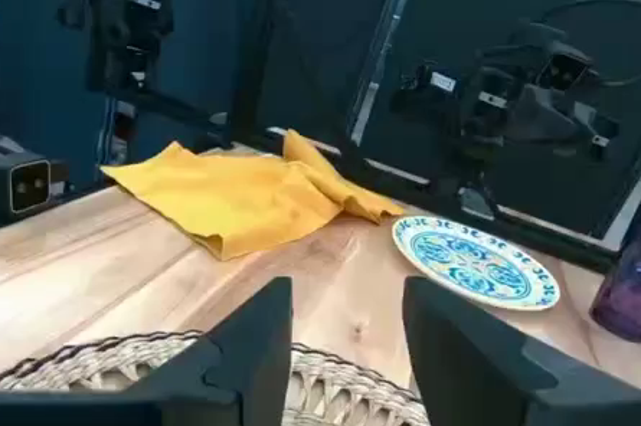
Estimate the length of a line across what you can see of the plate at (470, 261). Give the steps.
Actual size ≈ 20.4 cm
Opposite edges: (392, 231), (558, 298)
Size in the image = √((558 - 392)² + (298 - 231)²) = 179 px
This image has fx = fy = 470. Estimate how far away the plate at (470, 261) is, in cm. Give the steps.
Distance from the camera = focal length · actual size / size in the image = 470 · 20.4 / 179 = 53.6 cm
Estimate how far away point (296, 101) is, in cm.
82.4
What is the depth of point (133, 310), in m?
0.343
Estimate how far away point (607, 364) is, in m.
0.455
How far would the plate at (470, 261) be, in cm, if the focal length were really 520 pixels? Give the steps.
Distance from the camera = focal length · actual size / size in the image = 520 · 20.4 / 179 = 59.3 cm
